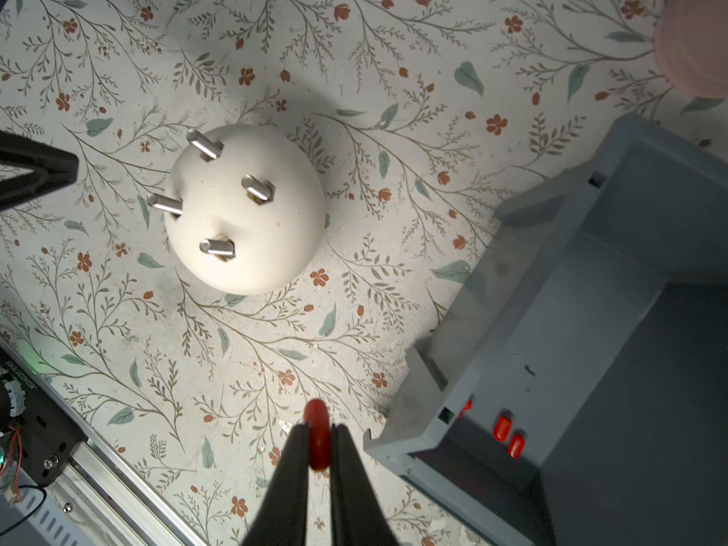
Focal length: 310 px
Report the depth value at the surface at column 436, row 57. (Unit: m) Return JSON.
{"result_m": 0.284}
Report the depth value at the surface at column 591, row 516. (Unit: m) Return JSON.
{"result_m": 0.237}
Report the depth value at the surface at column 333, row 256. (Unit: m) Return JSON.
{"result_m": 0.287}
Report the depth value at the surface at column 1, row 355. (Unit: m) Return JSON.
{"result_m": 0.284}
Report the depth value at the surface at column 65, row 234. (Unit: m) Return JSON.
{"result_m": 0.287}
